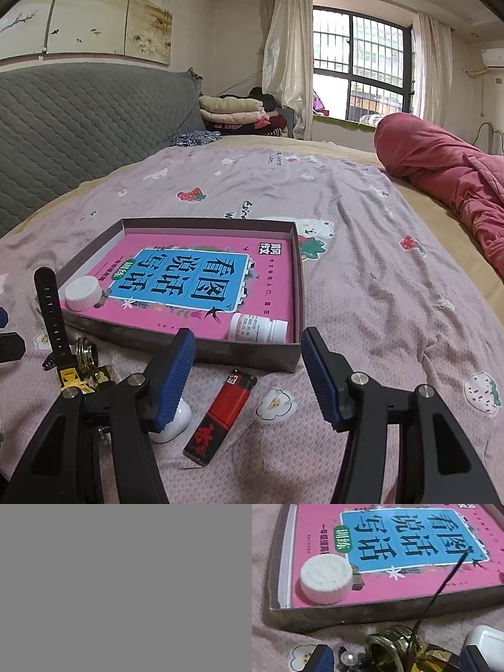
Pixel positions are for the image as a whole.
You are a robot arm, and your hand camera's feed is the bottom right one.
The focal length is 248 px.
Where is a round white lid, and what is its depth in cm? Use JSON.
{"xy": [326, 579], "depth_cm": 21.4}
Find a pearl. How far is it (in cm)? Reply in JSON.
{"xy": [348, 658], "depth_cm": 18.8}
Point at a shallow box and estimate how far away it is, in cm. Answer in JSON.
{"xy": [307, 623], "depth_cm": 19.0}
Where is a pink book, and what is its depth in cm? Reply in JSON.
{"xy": [403, 566], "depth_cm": 26.4}
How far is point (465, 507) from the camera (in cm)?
37.1
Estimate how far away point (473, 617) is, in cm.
24.1
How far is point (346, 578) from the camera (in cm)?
21.9
